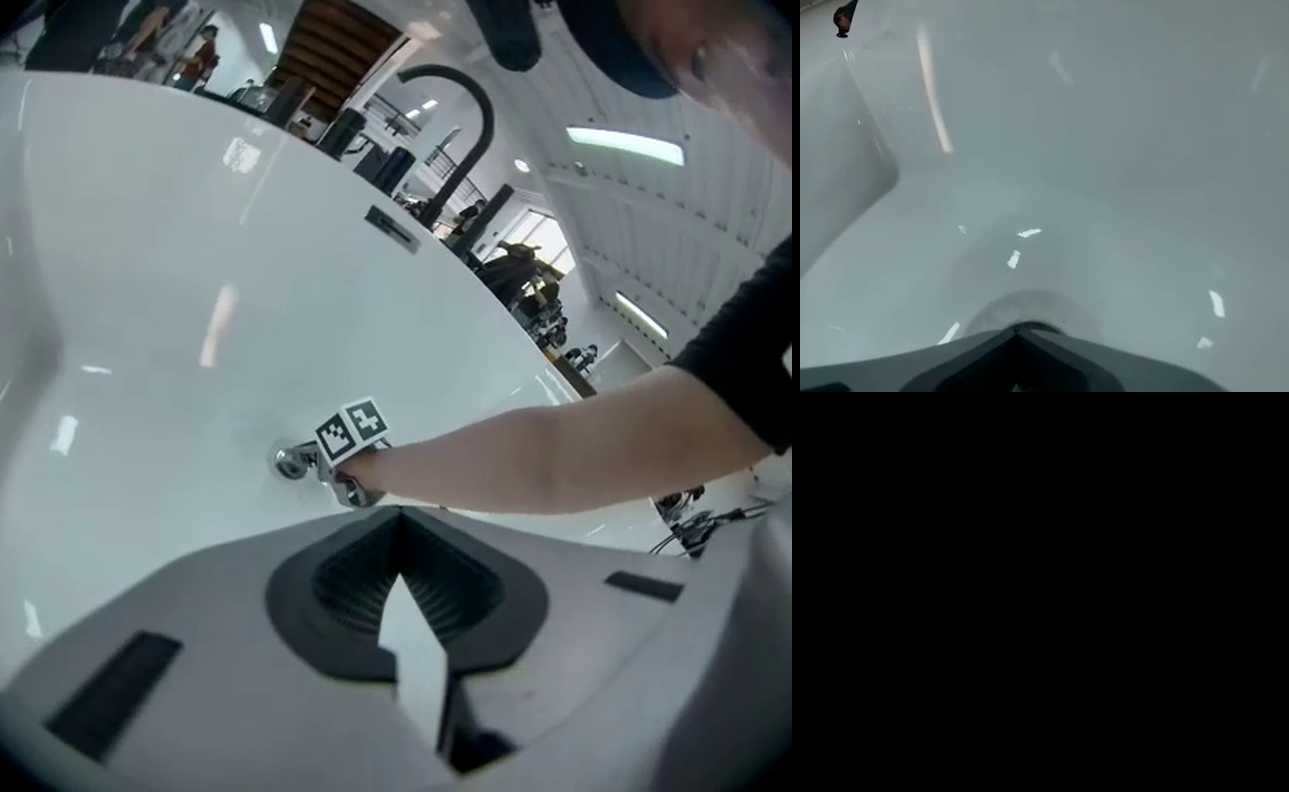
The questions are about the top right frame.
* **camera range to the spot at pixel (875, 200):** 38.6 cm
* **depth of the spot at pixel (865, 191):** 37.1 cm
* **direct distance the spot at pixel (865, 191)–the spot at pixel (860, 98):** 24.4 cm
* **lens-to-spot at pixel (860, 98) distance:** 33.0 cm
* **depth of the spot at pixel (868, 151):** 36.9 cm
